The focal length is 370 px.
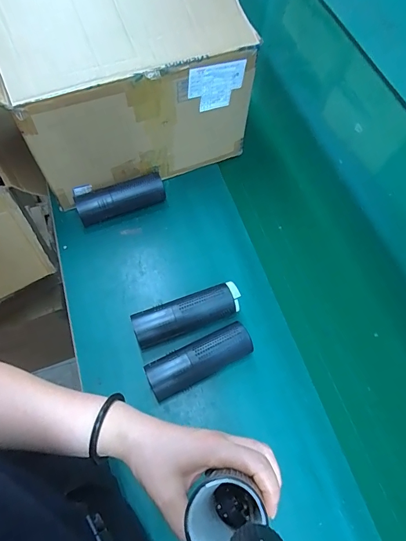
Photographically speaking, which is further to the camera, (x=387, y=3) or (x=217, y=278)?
(x=387, y=3)

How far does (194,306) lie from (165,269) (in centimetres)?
11.6

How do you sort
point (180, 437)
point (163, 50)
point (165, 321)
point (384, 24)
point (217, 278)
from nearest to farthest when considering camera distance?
point (180, 437)
point (165, 321)
point (217, 278)
point (163, 50)
point (384, 24)

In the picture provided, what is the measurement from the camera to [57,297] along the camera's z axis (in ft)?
3.27

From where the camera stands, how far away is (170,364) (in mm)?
545

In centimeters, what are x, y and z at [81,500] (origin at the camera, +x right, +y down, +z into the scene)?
(-11.1, 21.0, 33.8)

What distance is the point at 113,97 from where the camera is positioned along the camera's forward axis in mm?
549

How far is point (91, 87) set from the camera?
52.7 centimetres

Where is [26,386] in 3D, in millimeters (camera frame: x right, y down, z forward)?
(-158, 104, 332)

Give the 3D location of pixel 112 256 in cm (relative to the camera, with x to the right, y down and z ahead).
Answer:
(-16.3, -2.6, 67.0)

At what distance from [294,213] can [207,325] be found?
0.29 meters

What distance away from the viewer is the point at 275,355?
1.964ft

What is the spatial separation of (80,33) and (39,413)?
671mm

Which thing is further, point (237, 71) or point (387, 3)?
point (387, 3)

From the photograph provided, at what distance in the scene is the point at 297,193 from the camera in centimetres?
74.3

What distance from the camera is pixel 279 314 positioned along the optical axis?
2.042ft

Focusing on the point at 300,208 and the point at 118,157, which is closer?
the point at 118,157

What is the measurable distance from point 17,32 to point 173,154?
0.32 m

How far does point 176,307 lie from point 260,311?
147 millimetres

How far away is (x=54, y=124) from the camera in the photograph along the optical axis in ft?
1.82

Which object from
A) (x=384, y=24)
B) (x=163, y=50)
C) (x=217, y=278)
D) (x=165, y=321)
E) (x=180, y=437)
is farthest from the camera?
(x=384, y=24)

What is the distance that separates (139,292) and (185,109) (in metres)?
0.32

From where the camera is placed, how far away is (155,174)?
0.69 meters
